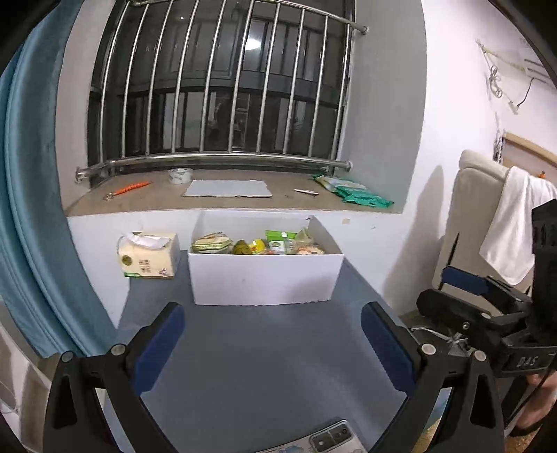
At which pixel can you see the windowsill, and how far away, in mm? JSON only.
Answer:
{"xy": [156, 200], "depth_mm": 547}

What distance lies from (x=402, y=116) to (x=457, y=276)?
0.783 m

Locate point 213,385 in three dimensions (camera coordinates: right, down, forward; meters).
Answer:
(-0.087, 0.209, 0.250)

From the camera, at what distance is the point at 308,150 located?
961 millimetres

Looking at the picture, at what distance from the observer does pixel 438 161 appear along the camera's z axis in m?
0.649

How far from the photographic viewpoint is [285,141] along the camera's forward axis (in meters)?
0.912

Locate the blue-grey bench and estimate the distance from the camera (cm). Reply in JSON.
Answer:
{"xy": [264, 365], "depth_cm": 29.5}

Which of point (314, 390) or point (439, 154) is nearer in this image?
point (314, 390)

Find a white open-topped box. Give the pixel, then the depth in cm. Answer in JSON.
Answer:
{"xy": [264, 279], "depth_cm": 38.3}

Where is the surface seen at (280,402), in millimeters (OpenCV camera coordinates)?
(9, 227, 239)

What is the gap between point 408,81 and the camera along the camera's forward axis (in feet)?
1.773

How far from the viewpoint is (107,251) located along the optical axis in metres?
0.484

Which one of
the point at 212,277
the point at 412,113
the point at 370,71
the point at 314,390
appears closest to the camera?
the point at 314,390

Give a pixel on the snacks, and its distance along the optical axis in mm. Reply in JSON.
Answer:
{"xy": [257, 245], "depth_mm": 485}

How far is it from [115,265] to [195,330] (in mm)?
389

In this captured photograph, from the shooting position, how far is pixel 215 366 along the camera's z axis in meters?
0.279

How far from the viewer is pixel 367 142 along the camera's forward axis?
2.856 ft

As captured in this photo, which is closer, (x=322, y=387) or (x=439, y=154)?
(x=322, y=387)

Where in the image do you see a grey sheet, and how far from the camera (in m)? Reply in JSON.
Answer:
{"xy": [228, 189], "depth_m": 0.677}

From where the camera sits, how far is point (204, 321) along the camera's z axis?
0.357 m

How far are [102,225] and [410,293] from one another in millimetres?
1457

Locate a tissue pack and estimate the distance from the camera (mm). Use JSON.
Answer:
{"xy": [147, 256], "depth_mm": 401}

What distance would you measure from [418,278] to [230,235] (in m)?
1.058
